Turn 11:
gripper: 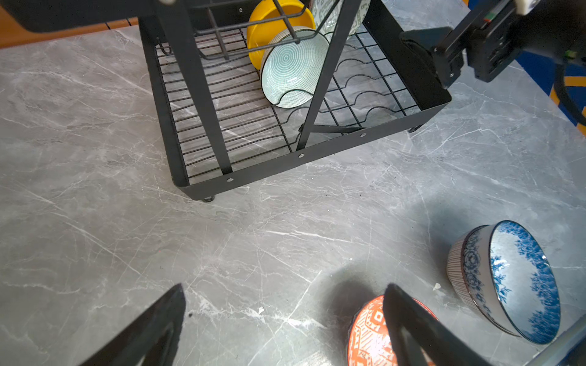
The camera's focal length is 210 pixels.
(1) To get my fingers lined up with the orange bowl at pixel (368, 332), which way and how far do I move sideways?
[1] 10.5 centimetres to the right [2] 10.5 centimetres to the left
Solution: 1
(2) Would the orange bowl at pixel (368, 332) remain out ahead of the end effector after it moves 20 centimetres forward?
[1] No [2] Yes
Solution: 1
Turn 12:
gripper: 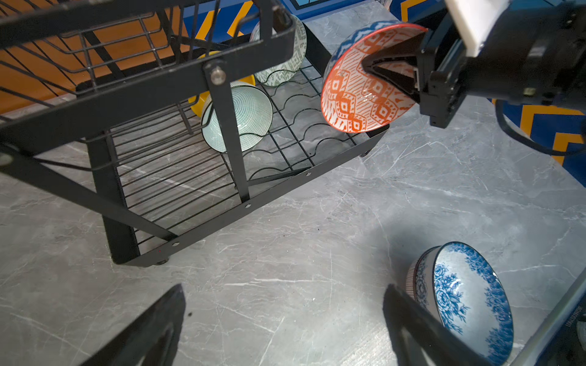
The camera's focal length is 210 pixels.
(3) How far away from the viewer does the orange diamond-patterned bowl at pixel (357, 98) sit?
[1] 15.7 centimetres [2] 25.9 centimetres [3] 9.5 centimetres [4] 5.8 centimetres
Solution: 2
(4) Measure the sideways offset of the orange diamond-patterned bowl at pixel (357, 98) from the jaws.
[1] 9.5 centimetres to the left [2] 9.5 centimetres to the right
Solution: 2
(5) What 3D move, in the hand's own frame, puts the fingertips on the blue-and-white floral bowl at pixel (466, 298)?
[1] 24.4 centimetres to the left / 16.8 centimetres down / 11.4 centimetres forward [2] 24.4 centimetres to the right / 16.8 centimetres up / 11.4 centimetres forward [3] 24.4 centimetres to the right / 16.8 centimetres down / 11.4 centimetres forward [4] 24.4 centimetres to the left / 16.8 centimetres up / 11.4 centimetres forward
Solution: 3
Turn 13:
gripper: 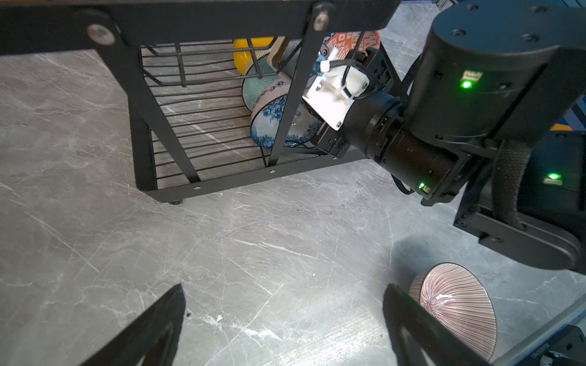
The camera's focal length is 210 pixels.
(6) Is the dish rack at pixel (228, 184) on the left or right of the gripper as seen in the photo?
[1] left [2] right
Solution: 1
